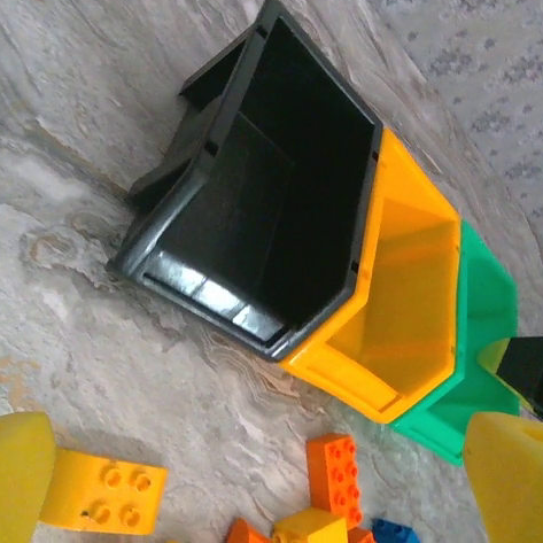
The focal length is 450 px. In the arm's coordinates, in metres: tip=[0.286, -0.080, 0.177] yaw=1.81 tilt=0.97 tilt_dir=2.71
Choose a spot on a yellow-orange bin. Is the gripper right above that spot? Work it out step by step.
Yellow-orange bin: at (380, 354)
Where the gripper would land: (23, 407)
Gap right in the image ≈ 0.259 m
Gap up in the image ≈ 0.037 m
Image right, in the arm's axes = (cos(yaw), sin(yaw)) = (cos(1.81), sin(1.81)) = (-0.237, 0.972)
Image up, in the arm's axes = (-sin(yaw), cos(yaw)) = (-0.972, -0.237)
Move = gap right × image right + gap up × image up = 0.259 × (-0.237, 0.972) + 0.037 × (-0.972, -0.237) = (-0.097, 0.243) m
Goal = tip + move = (0.286, -0.080) + (-0.097, 0.243) = (0.189, 0.163) m
Length of the move = √((-0.097)² + 0.243²) = 0.262 m
Lined up (within 0.02 m)? 0.262 ≥ 0.02, so no
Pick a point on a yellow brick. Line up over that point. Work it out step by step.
Yellow brick: at (313, 525)
Where the gripper would land: (23, 407)
Gap right in the image ≈ 0.180 m
Gap up in the image ≈ -0.077 m
Image right, in the arm's axes = (cos(yaw), sin(yaw)) = (cos(1.81), sin(1.81)) = (-0.237, 0.972)
Image up, in the arm's axes = (-sin(yaw), cos(yaw)) = (-0.972, -0.237)
Move = gap right × image right + gap up × image up = 0.180 × (-0.237, 0.972) + (-0.077) × (-0.972, -0.237) = (0.032, 0.193) m
Goal = tip + move = (0.286, -0.080) + (0.032, 0.193) = (0.318, 0.113) m
Length of the move = √(0.032² + 0.193²) = 0.196 m
Lined up before the move (within 0.02 m)? 0.196 ≥ 0.02, so no
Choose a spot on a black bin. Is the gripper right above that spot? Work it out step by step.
Black bin: at (245, 233)
Where the gripper would land: (23, 407)
Gap right in the image ≈ 0.131 m
Gap up in the image ≈ 0.116 m
Image right, in the arm's axes = (cos(yaw), sin(yaw)) = (cos(1.81), sin(1.81)) = (-0.237, 0.972)
Image up, in the arm's axes = (-sin(yaw), cos(yaw)) = (-0.972, -0.237)
Move = gap right × image right + gap up × image up = 0.131 × (-0.237, 0.972) + 0.116 × (-0.972, -0.237) = (-0.144, 0.100) m
Goal = tip + move = (0.286, -0.080) + (-0.144, 0.100) = (0.142, 0.020) m
Length of the move = √((-0.144)² + 0.100²) = 0.175 m
Lined up (within 0.02 m)? 0.175 ≥ 0.02, so no
